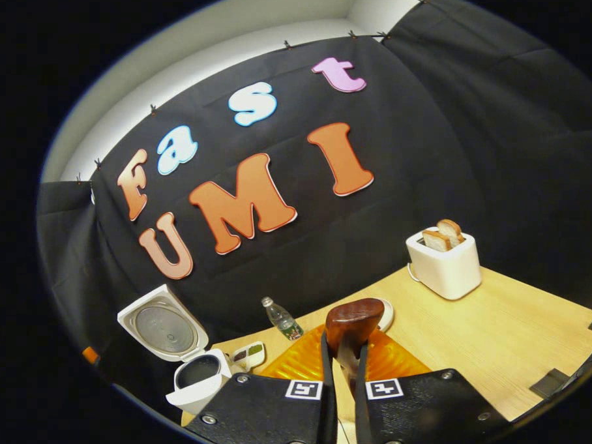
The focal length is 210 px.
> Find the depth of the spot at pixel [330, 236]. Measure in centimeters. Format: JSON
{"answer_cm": 74.7}
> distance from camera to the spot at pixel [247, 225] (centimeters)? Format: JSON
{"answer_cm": 76.5}
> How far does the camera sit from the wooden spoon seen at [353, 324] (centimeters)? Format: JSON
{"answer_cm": 9.1}
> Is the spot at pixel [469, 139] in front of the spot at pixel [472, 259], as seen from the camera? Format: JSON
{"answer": false}
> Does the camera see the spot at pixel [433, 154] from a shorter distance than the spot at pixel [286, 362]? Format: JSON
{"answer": false}
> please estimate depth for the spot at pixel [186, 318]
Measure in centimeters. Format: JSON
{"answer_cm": 44.7}
